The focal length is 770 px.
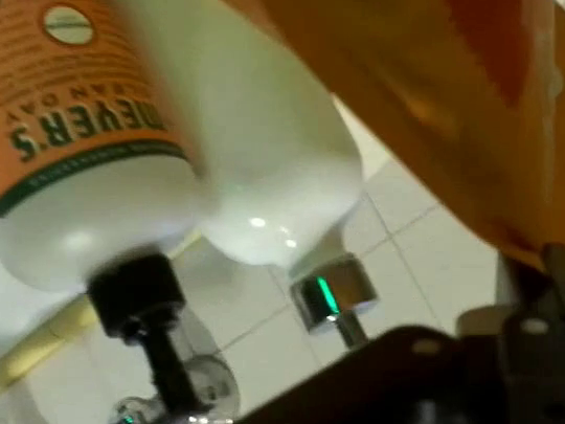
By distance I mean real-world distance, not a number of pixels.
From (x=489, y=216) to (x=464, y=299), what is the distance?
425 millimetres

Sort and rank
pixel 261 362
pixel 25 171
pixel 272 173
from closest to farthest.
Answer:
pixel 25 171 → pixel 272 173 → pixel 261 362

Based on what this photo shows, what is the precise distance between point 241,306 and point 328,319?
36.8 cm

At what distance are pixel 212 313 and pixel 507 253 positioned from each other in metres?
0.530

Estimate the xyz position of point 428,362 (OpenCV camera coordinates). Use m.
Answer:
(0.022, 0.023, 0.114)

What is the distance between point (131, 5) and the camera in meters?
0.306

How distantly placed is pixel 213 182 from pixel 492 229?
0.499 feet

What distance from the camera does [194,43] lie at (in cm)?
29.7

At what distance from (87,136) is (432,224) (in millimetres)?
368

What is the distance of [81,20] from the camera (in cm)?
26.6

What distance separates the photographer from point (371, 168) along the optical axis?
593 millimetres

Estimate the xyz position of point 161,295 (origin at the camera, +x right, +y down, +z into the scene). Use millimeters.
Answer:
(-38, 27, 254)

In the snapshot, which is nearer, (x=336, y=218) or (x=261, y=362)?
(x=336, y=218)

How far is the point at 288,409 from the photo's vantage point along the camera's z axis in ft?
0.344

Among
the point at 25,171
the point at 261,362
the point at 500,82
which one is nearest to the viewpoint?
the point at 500,82

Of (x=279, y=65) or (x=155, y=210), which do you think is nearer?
(x=155, y=210)

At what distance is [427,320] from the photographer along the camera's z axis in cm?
57.1

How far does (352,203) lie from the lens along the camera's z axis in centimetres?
29.9

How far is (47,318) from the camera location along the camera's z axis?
736mm

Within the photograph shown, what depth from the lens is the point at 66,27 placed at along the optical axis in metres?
0.262

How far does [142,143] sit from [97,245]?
0.035 metres

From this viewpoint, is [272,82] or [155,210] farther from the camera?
[272,82]

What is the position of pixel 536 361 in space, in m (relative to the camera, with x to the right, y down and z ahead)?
(0.038, 0.023, 0.112)
